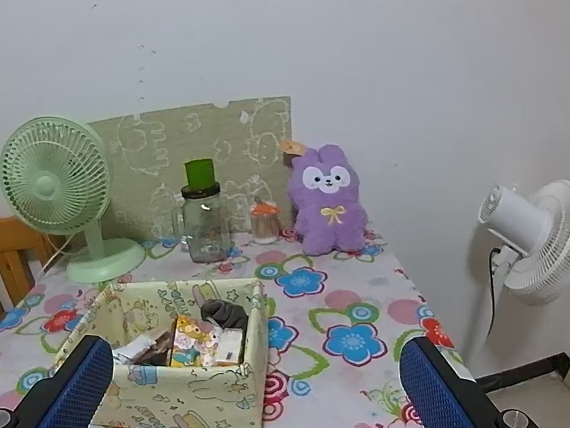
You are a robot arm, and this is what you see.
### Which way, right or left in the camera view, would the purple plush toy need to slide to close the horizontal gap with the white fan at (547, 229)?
right

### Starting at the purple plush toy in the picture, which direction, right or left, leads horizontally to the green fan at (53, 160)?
left

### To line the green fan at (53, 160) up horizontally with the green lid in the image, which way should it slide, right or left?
right

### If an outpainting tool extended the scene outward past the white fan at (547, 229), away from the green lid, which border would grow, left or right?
right

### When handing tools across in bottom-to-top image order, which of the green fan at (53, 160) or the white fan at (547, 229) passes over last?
the green fan

